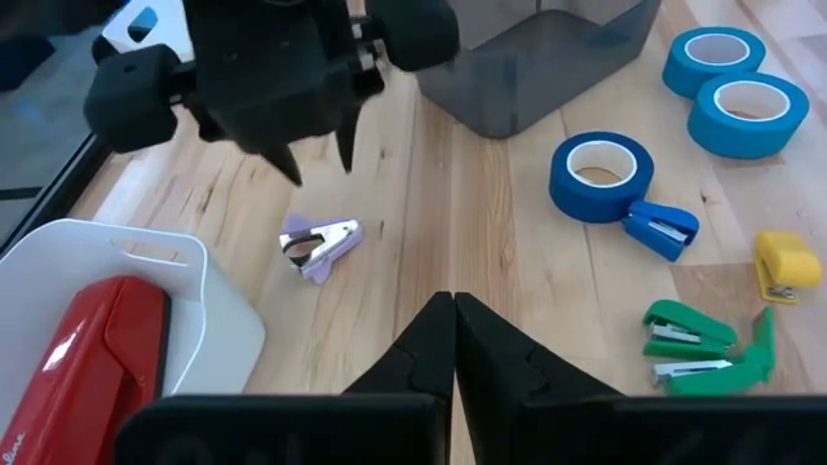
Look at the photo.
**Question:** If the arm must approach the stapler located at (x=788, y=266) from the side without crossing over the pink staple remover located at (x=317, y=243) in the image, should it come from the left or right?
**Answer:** right

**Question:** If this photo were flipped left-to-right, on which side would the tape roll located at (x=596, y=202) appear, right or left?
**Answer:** left

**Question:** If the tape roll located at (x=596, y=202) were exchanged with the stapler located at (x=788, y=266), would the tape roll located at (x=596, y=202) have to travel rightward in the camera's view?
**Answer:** yes

